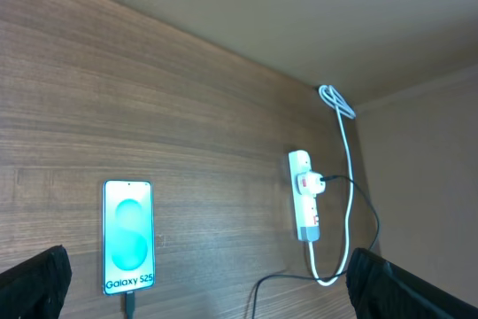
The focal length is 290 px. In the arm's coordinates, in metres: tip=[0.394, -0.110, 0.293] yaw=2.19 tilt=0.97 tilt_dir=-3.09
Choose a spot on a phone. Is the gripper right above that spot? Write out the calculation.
Phone: at (128, 252)
Going straight down, the gripper lands at: (44, 254)
Gap right in the picture ~ 0.099 m
Gap up in the picture ~ 0.003 m
Picture right, in the arm's axes = (cos(yaw), sin(yaw)) = (cos(2.19), sin(2.19)) = (-0.580, 0.814)
Picture up, in the arm's axes = (-sin(yaw), cos(yaw)) = (-0.814, -0.580)
Move = gap right * picture right + gap up * picture up = 0.099 * (-0.580, 0.814) + 0.003 * (-0.814, -0.580) = (-0.060, 0.079) m
Goal = tip + move = (0.394, -0.110) + (-0.060, 0.079) = (0.334, -0.031) m
Length of the move = sqrt((-0.060)**2 + 0.079**2) = 0.099 m
Lined up (within 0.02 m)? 0.099 >= 0.02, so no
